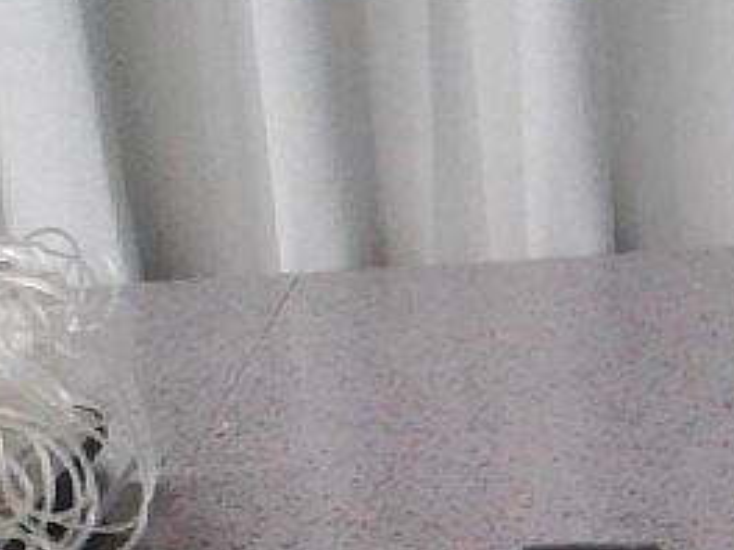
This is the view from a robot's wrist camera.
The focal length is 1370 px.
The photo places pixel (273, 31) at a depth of 71.9 cm.
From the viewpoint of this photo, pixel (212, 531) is 46.5 cm away.
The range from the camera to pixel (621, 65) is 72.4 cm.
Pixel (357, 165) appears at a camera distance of 75.3 cm.
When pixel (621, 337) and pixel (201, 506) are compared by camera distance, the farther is pixel (621, 337).
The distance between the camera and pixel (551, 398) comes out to 54.5 cm.
